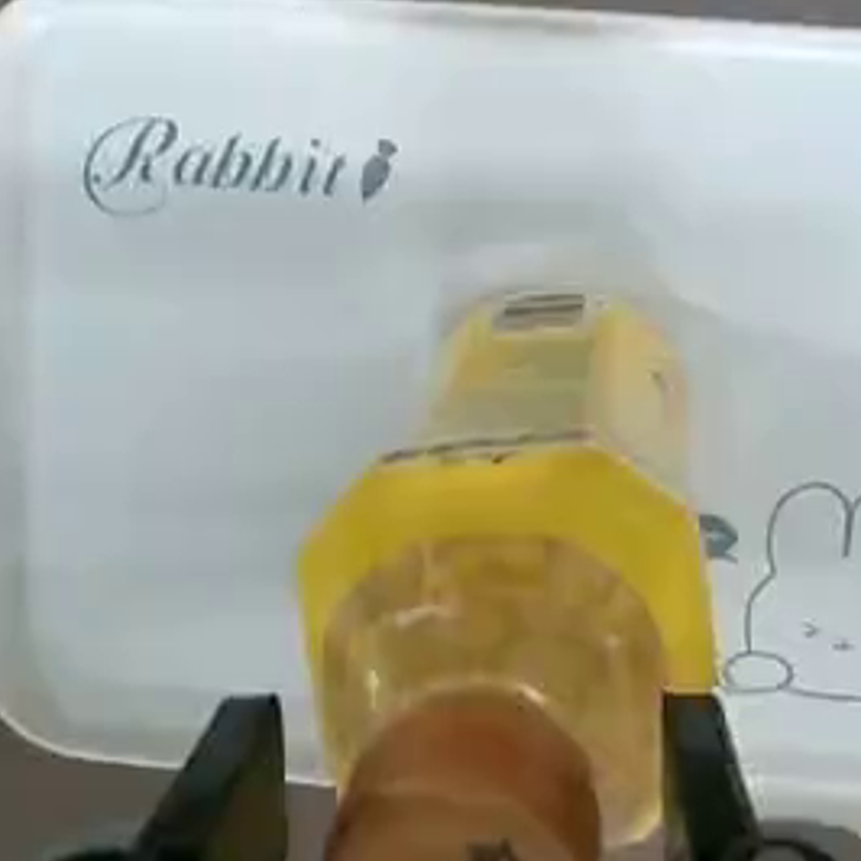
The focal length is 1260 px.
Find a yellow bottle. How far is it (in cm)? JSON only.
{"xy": [503, 590], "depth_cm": 16.4}
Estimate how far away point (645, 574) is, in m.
0.180
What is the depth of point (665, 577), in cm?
18.4
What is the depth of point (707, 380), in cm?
33.8
